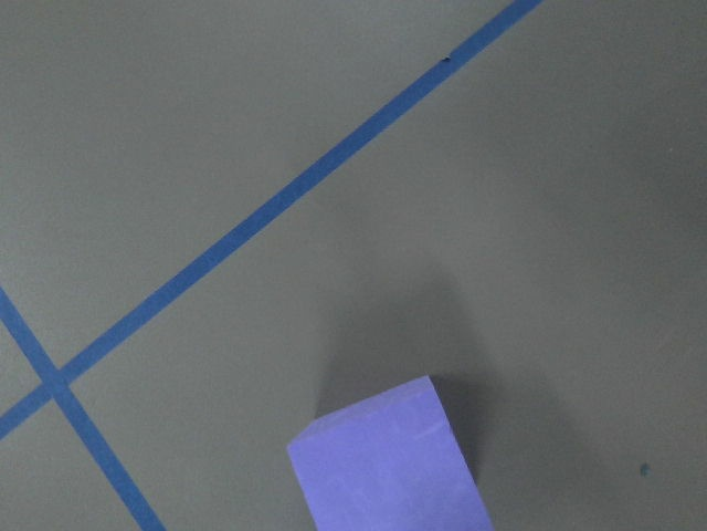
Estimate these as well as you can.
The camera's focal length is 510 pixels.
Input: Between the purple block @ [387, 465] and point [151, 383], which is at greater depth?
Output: Point [151, 383]
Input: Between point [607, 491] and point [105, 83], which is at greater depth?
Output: Point [105, 83]
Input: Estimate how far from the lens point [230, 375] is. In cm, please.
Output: 26.3 cm
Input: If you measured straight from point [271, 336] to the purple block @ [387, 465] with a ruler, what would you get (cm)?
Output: 9.9 cm
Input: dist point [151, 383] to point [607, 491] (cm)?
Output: 23.1 cm
